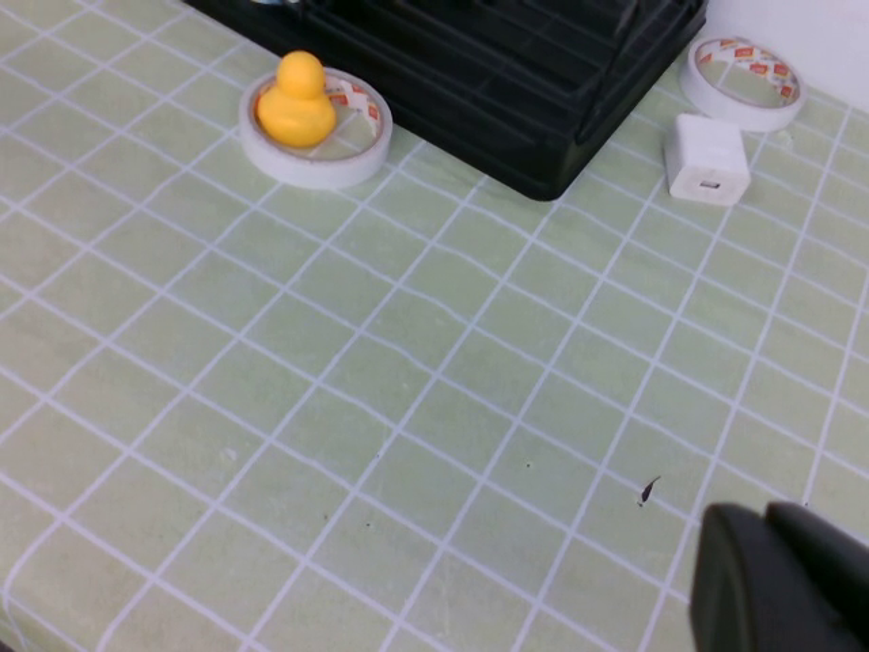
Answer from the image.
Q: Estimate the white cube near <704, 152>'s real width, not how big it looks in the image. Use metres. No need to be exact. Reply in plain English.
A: The breadth of the white cube near <704, 152> is about 0.05 metres.
